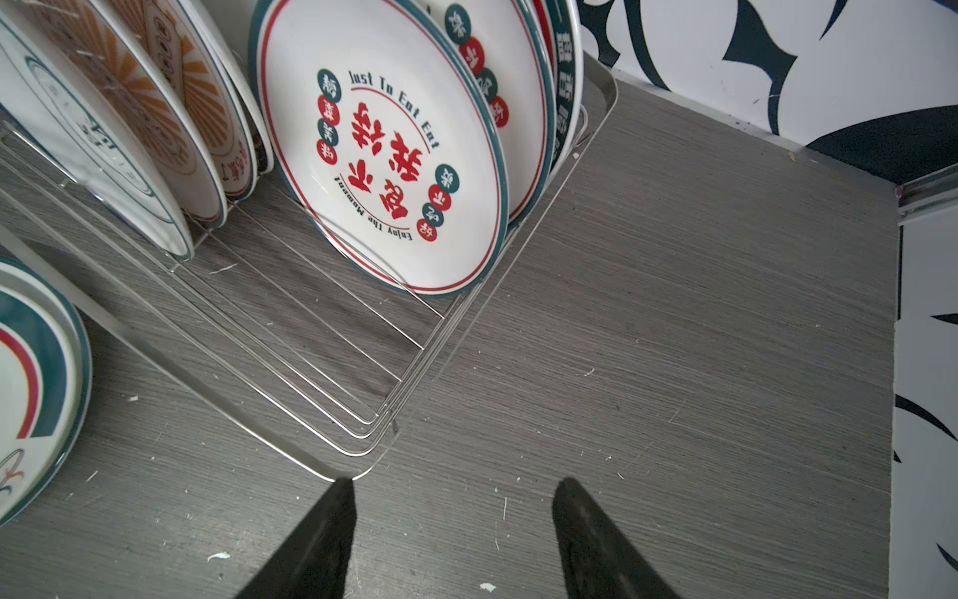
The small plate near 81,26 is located 29.5 centimeters from the end effector's fingertips.
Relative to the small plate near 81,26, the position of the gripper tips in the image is lower.
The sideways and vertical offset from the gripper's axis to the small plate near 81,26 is 20.3 centimeters left and 13.2 centimeters up.
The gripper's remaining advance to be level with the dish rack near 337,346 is 18.8 centimeters.
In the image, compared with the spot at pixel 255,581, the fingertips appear higher.
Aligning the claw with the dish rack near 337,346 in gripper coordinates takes 10.4 centimeters left and 7.8 centimeters down.
